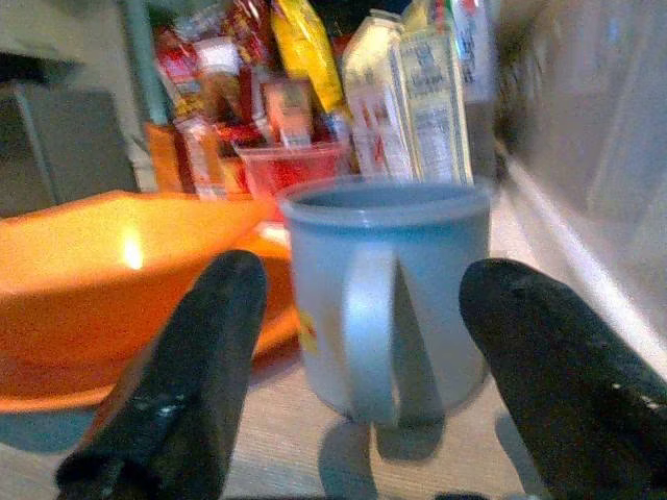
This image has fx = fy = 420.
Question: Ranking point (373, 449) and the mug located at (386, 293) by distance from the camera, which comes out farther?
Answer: Point (373, 449) lies farther out.

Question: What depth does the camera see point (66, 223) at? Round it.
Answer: The depth is 0.28 m.

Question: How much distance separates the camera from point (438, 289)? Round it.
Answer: The depth is 0.13 m.

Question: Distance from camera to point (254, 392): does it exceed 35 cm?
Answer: No.

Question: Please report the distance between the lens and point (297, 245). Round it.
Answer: Somewhere near 0.15 m.

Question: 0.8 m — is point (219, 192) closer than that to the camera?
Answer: Yes.

